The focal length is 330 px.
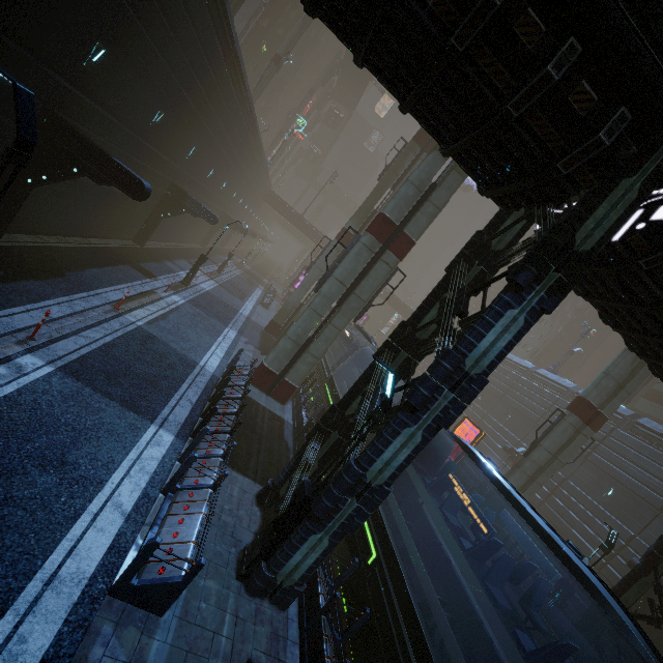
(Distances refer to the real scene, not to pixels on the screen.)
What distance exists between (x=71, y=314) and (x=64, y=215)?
7.08 meters

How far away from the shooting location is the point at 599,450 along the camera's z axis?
2836 centimetres

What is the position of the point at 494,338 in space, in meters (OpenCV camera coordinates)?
(3.12, 0.13, 6.34)

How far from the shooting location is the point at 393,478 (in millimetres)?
6832

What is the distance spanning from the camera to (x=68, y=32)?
32.3ft

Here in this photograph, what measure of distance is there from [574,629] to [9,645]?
57.8 feet

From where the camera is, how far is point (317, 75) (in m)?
78.9

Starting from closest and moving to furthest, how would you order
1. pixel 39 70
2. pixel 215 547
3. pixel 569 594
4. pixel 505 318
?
pixel 505 318, pixel 215 547, pixel 39 70, pixel 569 594

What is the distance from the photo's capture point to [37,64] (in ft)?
31.0

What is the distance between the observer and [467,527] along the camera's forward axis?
787 inches

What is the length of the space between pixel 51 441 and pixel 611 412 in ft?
82.7

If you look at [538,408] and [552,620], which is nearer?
[552,620]

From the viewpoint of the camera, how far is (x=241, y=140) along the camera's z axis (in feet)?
95.1

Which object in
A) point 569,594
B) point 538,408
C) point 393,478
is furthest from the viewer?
point 538,408

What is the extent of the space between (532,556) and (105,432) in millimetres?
10758

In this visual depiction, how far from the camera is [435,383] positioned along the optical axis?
6367 millimetres

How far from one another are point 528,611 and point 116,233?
2521cm

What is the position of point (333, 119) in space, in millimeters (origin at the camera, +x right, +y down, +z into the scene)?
(354, -48209, 75438)

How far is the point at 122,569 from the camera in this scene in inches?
231

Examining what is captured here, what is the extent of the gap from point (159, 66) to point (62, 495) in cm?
1610

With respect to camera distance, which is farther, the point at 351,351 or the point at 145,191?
the point at 351,351

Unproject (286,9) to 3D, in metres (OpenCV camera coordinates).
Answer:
(-5.79, -41.30, 42.56)

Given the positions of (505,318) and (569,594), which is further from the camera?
(569,594)
